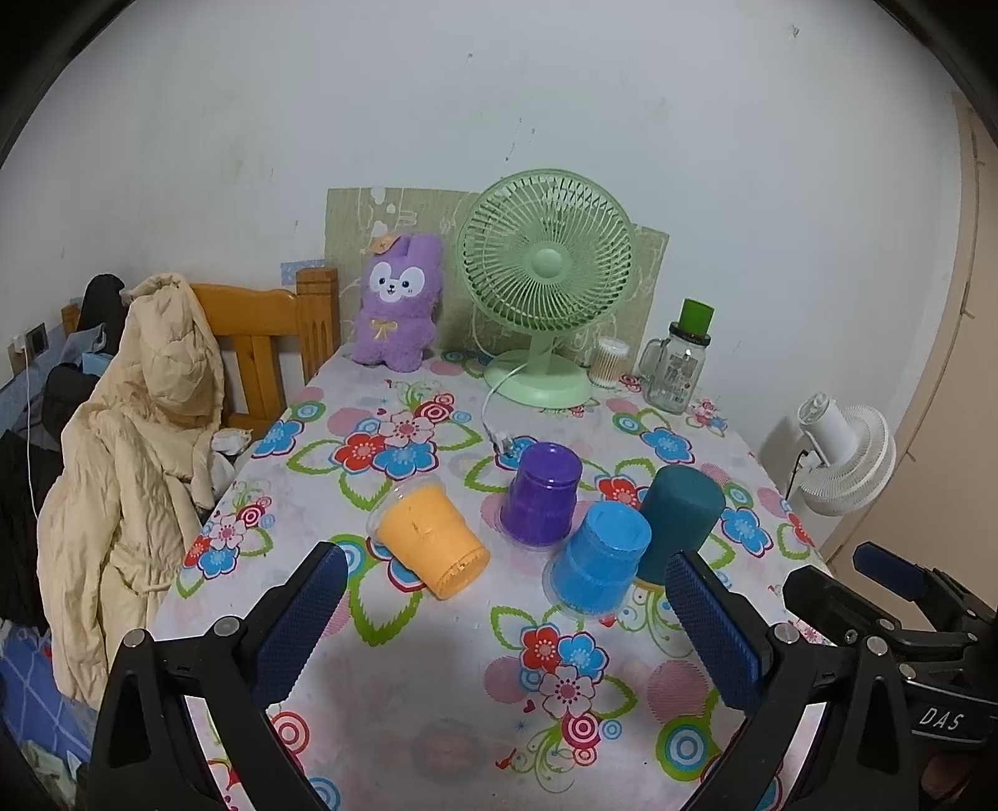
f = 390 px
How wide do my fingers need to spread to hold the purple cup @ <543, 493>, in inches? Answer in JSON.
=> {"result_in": 2.3}
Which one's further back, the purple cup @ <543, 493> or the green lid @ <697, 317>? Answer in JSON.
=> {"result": "green lid"}
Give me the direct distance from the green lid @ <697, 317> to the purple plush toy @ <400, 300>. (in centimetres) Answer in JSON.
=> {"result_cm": 45.7}
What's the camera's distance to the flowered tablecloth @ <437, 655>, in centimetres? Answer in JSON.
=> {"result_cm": 24.2}
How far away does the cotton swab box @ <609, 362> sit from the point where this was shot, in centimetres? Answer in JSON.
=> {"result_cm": 62.2}
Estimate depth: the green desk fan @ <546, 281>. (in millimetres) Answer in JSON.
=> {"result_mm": 415}
